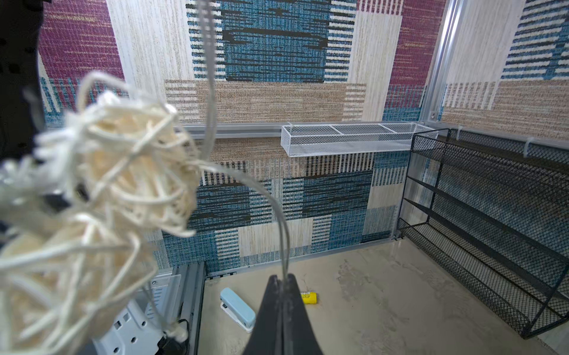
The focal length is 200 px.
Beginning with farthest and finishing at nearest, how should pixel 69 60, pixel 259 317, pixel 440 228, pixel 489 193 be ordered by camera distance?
pixel 440 228 → pixel 489 193 → pixel 69 60 → pixel 259 317

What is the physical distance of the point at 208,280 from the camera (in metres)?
0.578

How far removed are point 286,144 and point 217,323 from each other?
1.409 feet

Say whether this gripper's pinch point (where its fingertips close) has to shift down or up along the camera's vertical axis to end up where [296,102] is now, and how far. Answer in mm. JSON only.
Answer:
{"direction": "up", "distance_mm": 235}

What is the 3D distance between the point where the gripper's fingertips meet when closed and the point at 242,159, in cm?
48.7

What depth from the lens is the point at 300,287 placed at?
1.838ft

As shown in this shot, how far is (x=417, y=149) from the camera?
552 millimetres

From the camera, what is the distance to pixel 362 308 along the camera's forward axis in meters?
0.506

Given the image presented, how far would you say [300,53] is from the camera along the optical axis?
1.643 feet

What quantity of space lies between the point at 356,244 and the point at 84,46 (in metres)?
0.932

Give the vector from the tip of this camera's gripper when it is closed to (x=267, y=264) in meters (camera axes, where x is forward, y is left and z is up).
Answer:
(0.574, 0.047, -0.226)

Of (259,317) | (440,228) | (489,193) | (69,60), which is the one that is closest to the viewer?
(259,317)

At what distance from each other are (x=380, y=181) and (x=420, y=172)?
13.2 centimetres

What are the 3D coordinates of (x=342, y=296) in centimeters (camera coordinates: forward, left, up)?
(53.4, -16.3, -30.3)

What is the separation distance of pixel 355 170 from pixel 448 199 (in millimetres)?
269

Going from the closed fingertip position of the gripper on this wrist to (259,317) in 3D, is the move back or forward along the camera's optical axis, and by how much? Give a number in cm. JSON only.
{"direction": "back", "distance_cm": 2.7}

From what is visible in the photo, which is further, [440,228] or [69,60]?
[440,228]

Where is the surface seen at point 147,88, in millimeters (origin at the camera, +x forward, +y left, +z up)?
(445, 299, 183)

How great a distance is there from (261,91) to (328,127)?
199 millimetres

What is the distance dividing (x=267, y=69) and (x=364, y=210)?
0.558 metres

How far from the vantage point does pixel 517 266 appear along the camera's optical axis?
0.459 meters

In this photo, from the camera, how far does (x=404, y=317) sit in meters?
0.486

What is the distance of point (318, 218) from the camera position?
2.297ft

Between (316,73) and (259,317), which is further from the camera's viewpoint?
(316,73)

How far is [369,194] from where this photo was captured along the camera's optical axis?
71.9 cm

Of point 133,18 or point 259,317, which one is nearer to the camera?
point 259,317

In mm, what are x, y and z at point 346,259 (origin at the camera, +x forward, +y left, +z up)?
(652, -213, -256)
